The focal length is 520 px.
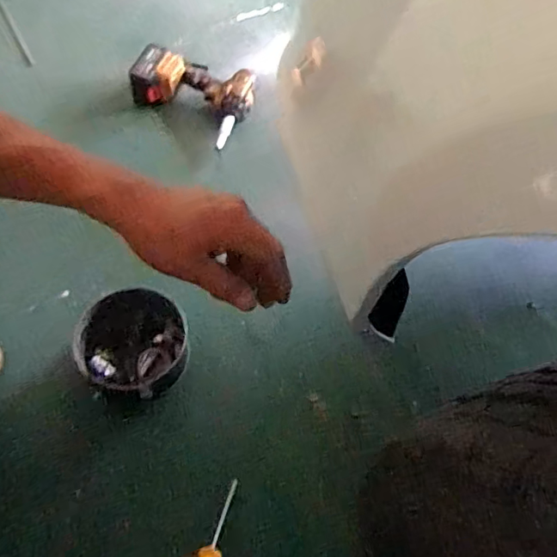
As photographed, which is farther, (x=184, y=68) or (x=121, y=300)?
(x=184, y=68)

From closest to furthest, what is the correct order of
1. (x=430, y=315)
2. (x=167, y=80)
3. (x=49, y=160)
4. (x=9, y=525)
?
(x=49, y=160) < (x=9, y=525) < (x=430, y=315) < (x=167, y=80)

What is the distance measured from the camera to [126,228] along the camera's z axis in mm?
374

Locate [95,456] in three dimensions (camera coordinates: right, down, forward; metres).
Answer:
(-0.265, 0.257, 0.754)

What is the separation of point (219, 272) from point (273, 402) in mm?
442

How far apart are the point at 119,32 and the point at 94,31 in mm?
88

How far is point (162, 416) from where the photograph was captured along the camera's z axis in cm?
78.7

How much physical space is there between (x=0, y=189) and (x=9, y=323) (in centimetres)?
52.3

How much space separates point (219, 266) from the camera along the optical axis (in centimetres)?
38.3

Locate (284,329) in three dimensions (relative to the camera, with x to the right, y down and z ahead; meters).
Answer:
(0.011, 0.085, 0.866)

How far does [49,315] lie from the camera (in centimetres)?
85.8

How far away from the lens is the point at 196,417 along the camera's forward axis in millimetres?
778

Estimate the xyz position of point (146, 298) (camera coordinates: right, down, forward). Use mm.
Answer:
(-206, 31, 811)

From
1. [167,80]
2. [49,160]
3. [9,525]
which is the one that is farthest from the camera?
[167,80]

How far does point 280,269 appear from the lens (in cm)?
39.2

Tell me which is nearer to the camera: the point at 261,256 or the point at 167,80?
the point at 261,256

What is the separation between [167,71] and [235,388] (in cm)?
67.6

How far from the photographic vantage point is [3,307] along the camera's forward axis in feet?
2.768

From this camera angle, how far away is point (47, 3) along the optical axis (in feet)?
4.905

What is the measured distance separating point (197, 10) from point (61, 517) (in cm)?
124.1

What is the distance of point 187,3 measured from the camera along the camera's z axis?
1.412 metres

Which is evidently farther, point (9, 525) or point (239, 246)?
point (9, 525)

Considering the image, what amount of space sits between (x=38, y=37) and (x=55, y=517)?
1.321 m
